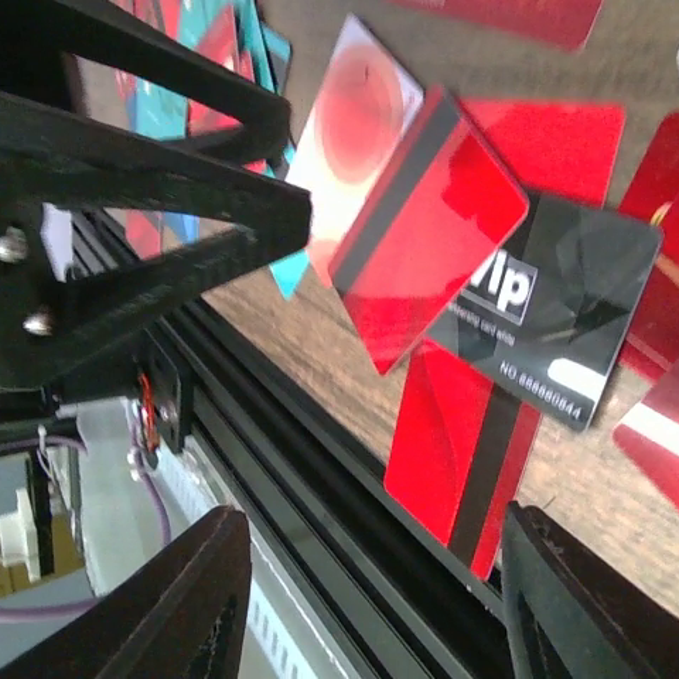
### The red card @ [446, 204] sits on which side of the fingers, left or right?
right

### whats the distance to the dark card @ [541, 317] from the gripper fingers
approx. 7.9 cm

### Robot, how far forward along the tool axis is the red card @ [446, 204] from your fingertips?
approx. 9.9 cm

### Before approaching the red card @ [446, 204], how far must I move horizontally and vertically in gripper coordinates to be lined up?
2.1 cm to the right, 3.7 cm up

